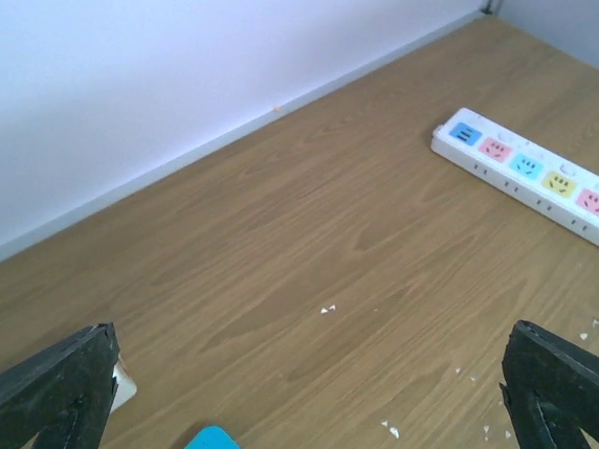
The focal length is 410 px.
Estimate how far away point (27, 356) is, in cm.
38.1
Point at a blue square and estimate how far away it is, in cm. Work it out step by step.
Pixel: (463, 132)
Endpoints: (454, 127), (477, 140)
Apparent size = √((477 - 454)² + (140 - 127)²) = 26 px
Actual size ≈ 3.3 cm
Depth = focal length × actual size / apparent size = 410 × 3.3 / 26 = 52.0 cm
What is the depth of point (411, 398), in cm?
36.9
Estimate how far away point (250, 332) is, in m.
0.402
